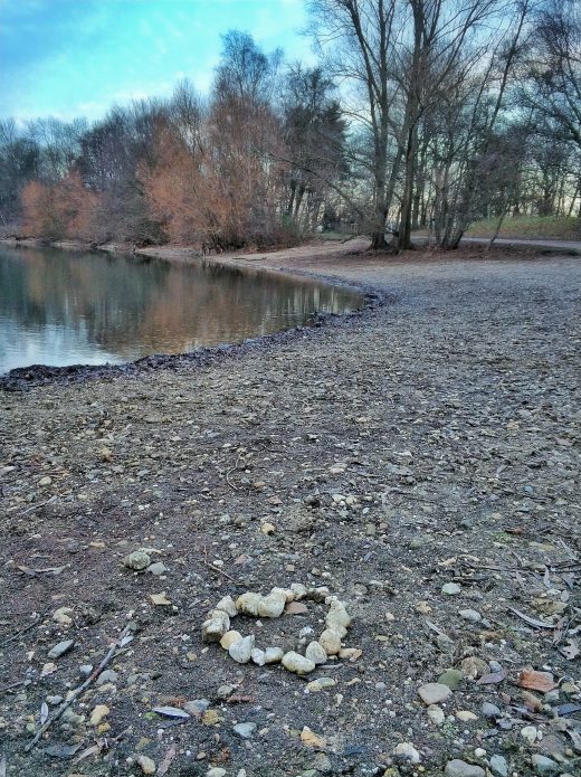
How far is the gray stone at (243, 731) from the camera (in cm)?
209.8
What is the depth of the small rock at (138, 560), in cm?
319.7
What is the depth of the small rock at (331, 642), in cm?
252.0
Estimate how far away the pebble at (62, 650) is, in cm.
255.9
